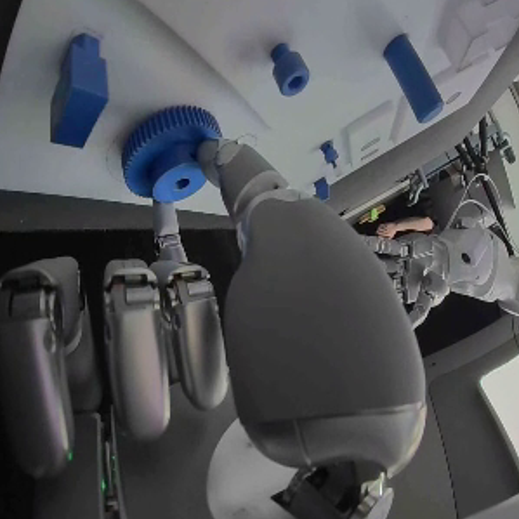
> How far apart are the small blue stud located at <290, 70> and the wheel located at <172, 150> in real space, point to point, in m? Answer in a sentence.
The wheel located at <172, 150> lies at a distance from the small blue stud located at <290, 70> of about 0.069 m.
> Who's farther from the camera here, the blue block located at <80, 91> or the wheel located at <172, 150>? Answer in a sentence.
Between the wheel located at <172, 150> and the blue block located at <80, 91>, the one that lies farther from the camera is the wheel.
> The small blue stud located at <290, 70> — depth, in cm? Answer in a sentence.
The camera is separated from the small blue stud located at <290, 70> by 7.5 cm.
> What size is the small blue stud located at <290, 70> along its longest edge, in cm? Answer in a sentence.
The estimated length of the small blue stud located at <290, 70> is 1.8 cm.
